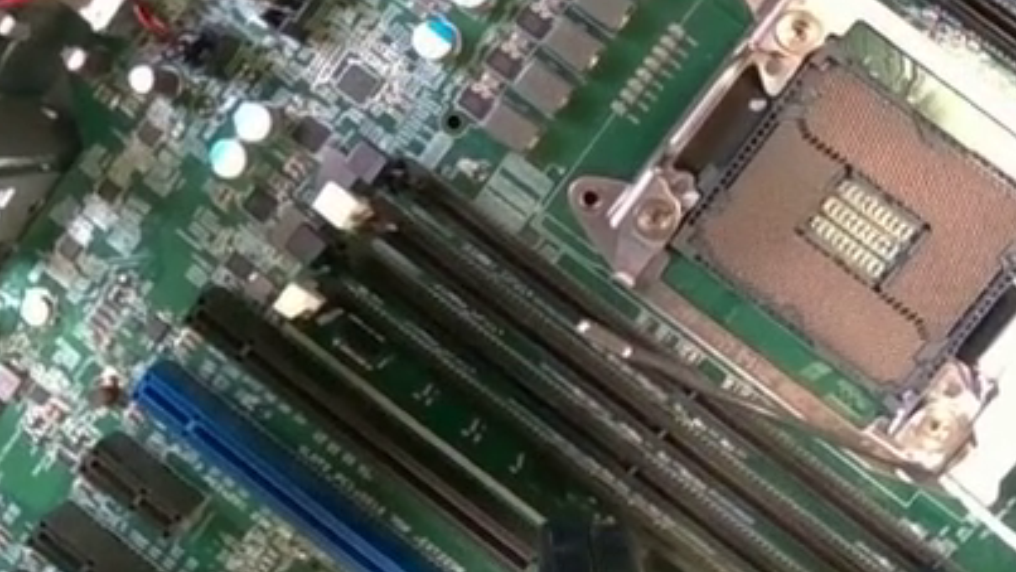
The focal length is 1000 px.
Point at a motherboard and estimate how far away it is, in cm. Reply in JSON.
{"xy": [704, 165], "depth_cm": 20.3}
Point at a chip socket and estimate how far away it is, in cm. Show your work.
Location: (850, 220)
Opposite edges: (744, 141), (982, 311)
Size in pixels = √((982 − 744)² + (311 − 141)²) = 292 px
Physical size ≈ 5.9 cm
Distance = focal length × physical size ÷ size in pixels = 1000 × 5.9 ÷ 292 = 20.2 cm
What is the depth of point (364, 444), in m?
0.203
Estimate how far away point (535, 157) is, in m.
0.208
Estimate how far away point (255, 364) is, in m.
0.205
